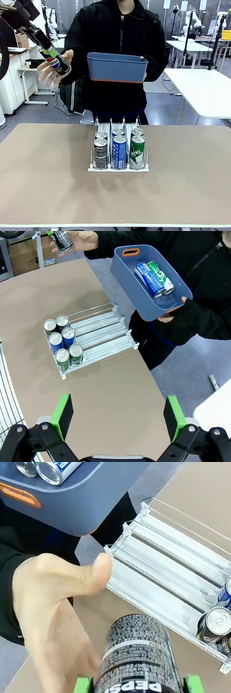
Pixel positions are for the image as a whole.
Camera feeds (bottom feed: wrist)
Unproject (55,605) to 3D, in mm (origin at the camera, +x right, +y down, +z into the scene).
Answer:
(-52, 23, 238)

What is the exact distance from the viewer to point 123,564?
657 millimetres

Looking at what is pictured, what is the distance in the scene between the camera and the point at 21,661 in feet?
4.934

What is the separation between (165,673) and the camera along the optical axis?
0.125 meters

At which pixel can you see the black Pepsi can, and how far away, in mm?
[136,656], 136 mm

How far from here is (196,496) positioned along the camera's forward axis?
71.5 centimetres

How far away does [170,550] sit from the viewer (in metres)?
0.657

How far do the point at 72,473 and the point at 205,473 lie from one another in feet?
1.598

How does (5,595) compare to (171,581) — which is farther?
(171,581)

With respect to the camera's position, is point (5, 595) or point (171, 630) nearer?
point (5, 595)

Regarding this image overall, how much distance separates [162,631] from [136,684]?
7.1 centimetres

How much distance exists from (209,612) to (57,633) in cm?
31.3

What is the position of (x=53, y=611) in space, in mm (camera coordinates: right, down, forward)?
(-54, 29, 238)

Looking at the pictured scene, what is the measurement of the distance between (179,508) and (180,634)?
0.326 metres

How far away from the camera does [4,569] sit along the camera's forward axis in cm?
26.8

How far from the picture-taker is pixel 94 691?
0.134 meters

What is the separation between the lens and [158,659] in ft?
0.451

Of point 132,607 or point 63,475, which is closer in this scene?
point 63,475
